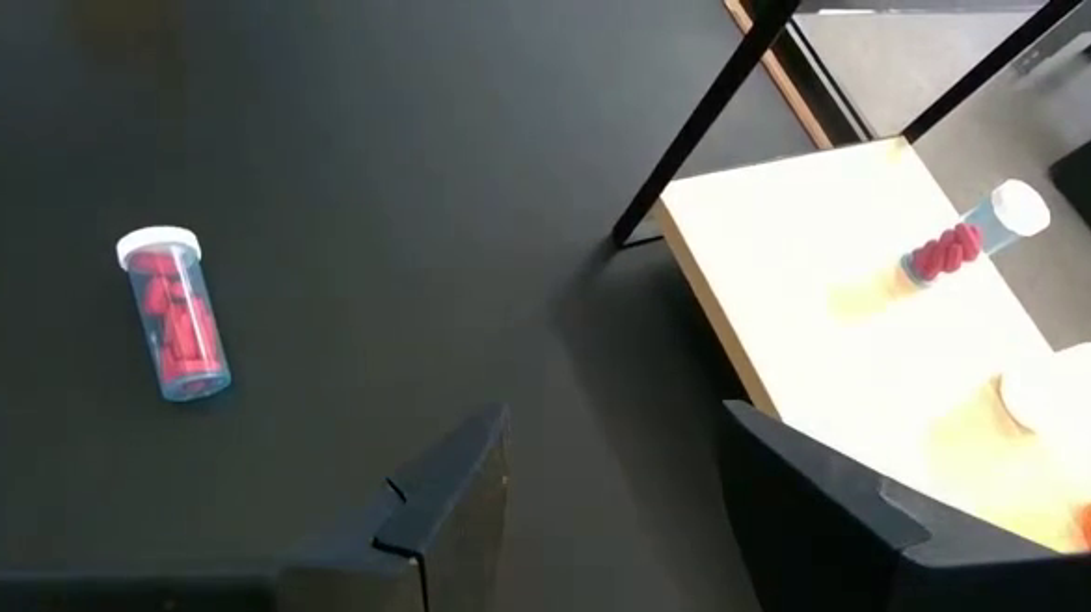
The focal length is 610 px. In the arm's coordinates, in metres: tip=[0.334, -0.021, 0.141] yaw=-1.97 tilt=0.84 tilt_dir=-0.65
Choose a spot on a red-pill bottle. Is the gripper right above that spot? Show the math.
Red-pill bottle: pixel (170, 311)
Spot straight below the gripper: (491, 539)
Error right in the picture ~ -0.127 m
Error up in the picture ~ 0.070 m
Picture right, in the arm's axes = (cos(yaw), sin(yaw)) = (cos(-1.97), sin(-1.97)) = (-0.389, -0.921)
Picture up, in the arm's axes = (-sin(yaw), cos(yaw)) = (0.921, -0.389)
Move = error right * picture right + error up * picture up = -0.127 * (-0.389, -0.921) + 0.070 * (0.921, -0.389) = (0.114, 0.090) m
New position = tip + move = (0.334, -0.021) + (0.114, 0.090) = (0.448, 0.069) m
Length of the move = sqrt(0.114**2 + 0.090**2) = 0.145 m
Lined up (within 0.02 m)? 0.145 >= 0.02, so no
